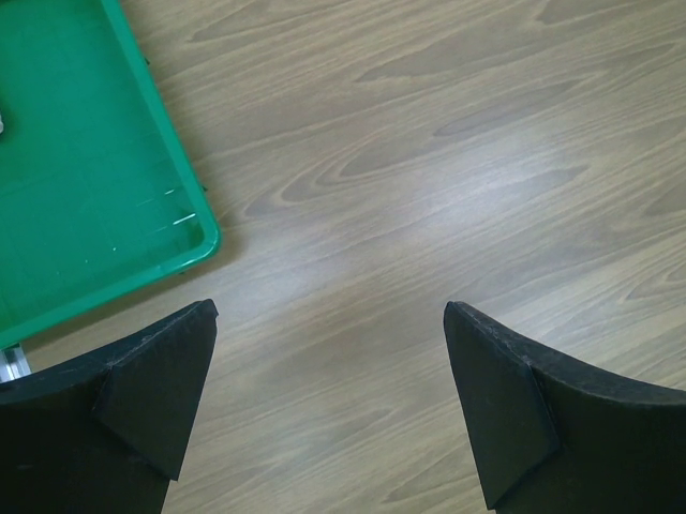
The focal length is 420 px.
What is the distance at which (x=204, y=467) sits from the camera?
1.180 ft

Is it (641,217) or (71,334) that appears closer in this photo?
(71,334)

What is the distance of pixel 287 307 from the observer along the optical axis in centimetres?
37.2

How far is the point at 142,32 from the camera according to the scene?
1.240ft

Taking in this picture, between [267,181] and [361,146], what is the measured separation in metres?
0.092

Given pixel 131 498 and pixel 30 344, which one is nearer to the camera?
pixel 131 498

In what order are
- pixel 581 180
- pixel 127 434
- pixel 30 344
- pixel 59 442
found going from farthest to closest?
pixel 581 180, pixel 30 344, pixel 127 434, pixel 59 442

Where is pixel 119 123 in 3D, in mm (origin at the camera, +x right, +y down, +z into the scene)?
(-202, -124, 370)

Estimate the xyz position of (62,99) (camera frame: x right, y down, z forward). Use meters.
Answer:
(-0.251, -0.146, 0.368)

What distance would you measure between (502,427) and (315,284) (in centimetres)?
28.3

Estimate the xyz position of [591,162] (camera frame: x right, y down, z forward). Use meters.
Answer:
(0.234, -0.097, 0.398)

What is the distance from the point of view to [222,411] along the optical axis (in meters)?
0.363

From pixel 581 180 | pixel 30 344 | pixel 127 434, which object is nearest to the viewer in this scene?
pixel 127 434

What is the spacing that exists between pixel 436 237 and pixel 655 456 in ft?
1.104

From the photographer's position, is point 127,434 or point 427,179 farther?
point 427,179

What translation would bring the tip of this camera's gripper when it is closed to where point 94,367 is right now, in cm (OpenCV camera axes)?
(-4.7, 0.6, -6.2)

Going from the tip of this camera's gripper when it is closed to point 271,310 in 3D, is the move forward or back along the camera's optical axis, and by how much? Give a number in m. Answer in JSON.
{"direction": "forward", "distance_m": 0.221}

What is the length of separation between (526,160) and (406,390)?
0.242 meters

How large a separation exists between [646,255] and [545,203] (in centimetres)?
11.1

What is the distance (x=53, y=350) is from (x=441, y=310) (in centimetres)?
34.1

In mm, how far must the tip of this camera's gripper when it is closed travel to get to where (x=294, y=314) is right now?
228

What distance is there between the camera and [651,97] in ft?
1.331

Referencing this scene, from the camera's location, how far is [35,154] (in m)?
0.364

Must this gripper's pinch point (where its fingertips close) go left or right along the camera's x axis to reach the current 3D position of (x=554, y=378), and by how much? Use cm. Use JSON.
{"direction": "right", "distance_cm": 4.5}

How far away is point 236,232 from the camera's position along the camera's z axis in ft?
1.223

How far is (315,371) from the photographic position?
370 millimetres

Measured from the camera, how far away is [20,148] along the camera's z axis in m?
0.363
